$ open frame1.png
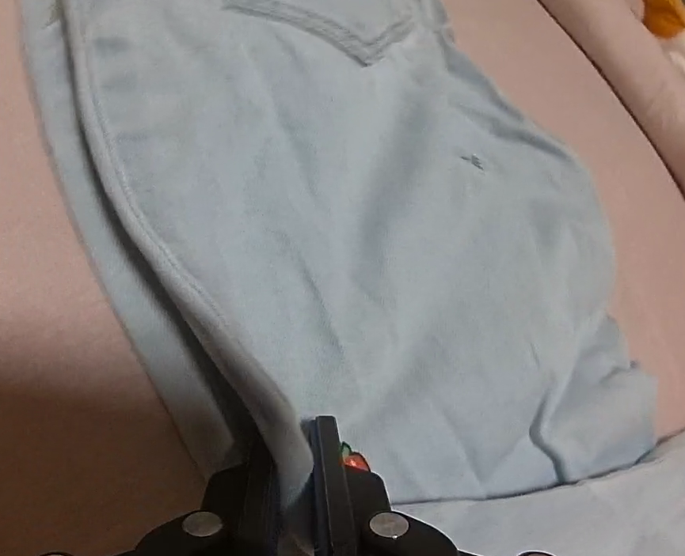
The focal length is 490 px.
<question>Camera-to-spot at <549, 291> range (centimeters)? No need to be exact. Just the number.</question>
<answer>20</answer>
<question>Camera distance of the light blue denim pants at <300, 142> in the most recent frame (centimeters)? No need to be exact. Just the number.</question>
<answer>17</answer>
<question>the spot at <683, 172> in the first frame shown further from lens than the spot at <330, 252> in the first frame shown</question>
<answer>yep</answer>
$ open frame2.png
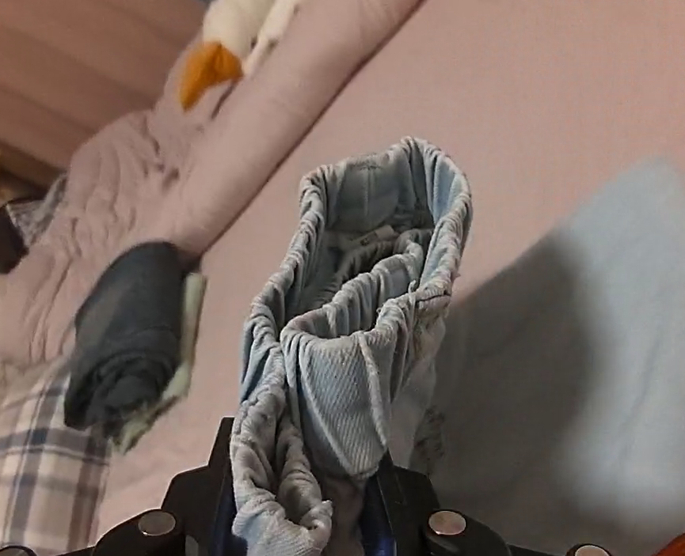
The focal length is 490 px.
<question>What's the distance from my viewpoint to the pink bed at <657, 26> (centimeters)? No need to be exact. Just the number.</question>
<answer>17</answer>
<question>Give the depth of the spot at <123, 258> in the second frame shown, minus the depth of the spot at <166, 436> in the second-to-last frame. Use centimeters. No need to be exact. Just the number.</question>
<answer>42</answer>
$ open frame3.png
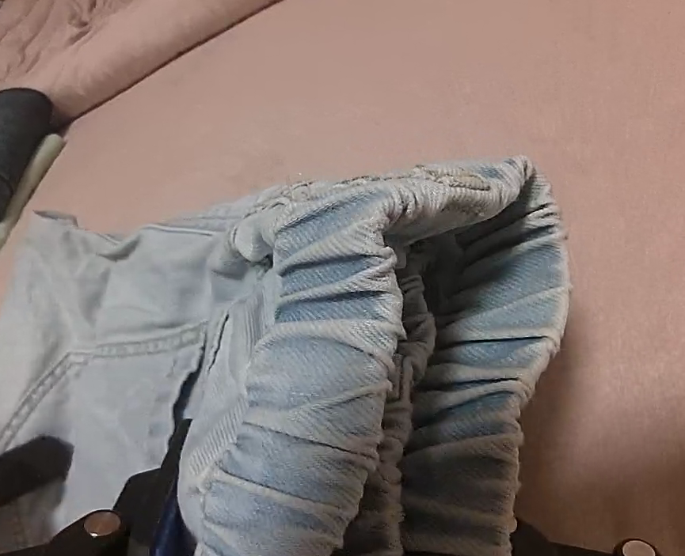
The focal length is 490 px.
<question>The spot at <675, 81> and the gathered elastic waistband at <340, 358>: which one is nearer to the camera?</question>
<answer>gathered elastic waistband at <340, 358></answer>
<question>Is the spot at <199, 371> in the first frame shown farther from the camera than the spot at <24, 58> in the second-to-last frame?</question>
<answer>nope</answer>
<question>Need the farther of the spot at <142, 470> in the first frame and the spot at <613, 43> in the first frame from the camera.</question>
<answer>spot at <613, 43> in the first frame</answer>
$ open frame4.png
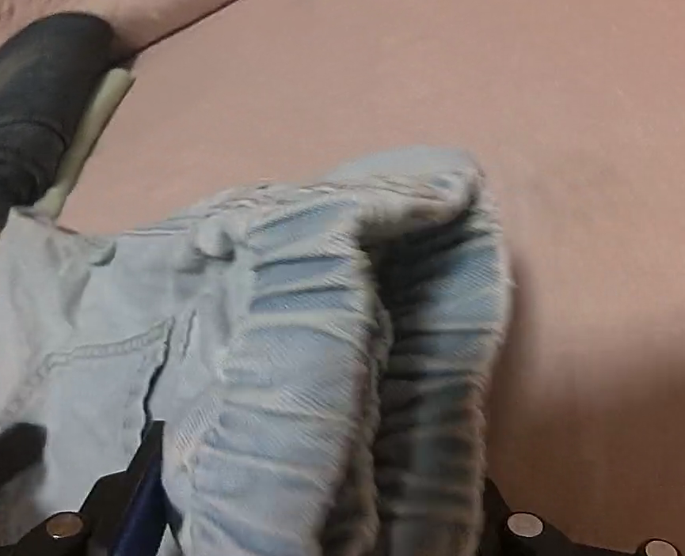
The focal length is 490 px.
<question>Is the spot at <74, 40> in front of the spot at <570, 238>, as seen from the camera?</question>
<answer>nope</answer>
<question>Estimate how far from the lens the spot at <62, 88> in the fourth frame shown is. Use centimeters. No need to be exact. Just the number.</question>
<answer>31</answer>
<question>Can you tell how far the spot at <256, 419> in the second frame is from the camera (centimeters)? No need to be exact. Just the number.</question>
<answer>9</answer>
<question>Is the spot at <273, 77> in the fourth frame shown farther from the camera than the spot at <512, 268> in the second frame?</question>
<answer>yep</answer>
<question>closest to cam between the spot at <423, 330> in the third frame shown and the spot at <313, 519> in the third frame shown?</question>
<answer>spot at <313, 519> in the third frame shown</answer>
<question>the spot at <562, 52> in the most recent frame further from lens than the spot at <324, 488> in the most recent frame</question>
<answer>yep</answer>
